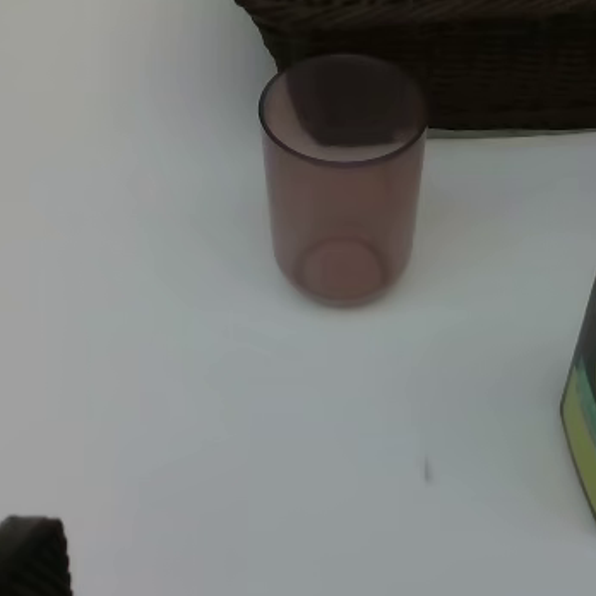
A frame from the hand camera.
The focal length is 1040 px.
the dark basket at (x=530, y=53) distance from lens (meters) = 0.50
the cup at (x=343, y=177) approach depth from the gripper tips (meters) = 0.29
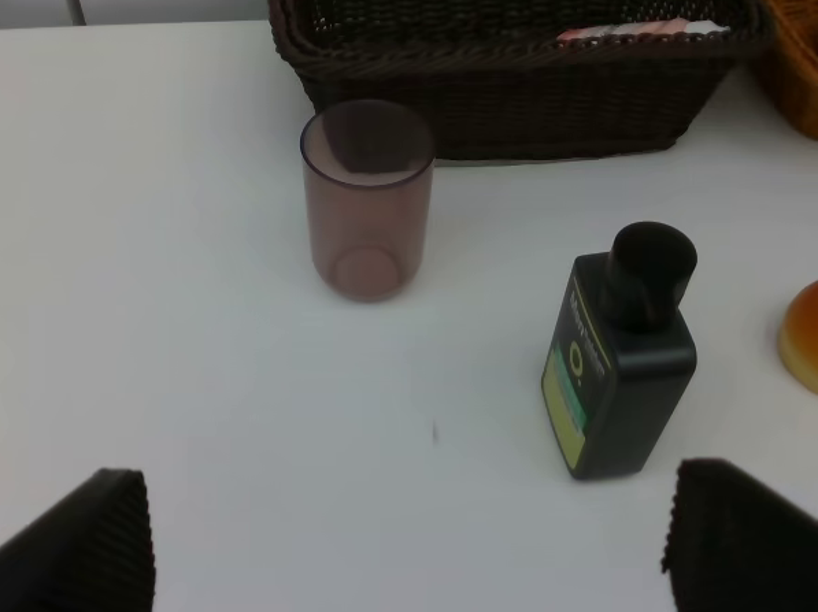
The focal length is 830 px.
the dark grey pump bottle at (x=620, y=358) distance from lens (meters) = 0.33
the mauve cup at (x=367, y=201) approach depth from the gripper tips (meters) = 0.29
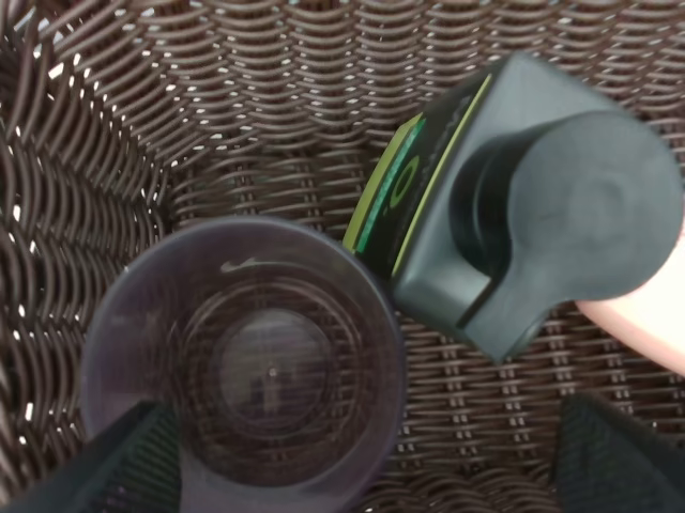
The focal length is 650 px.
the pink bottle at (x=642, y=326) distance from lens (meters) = 0.20
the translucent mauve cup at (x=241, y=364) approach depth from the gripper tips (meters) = 0.10
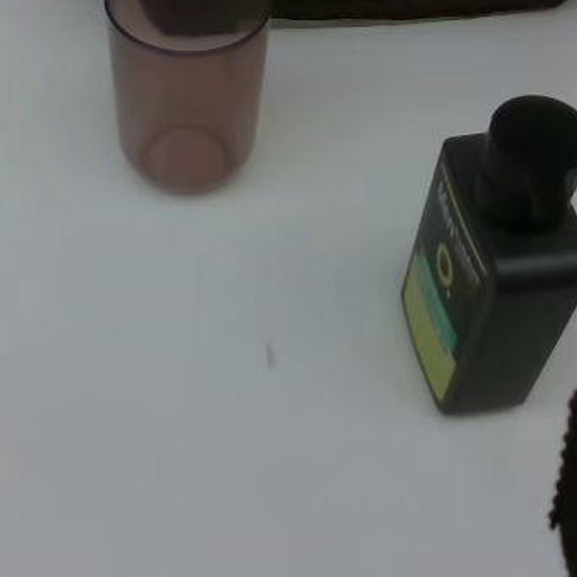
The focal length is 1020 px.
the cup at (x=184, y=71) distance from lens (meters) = 0.40
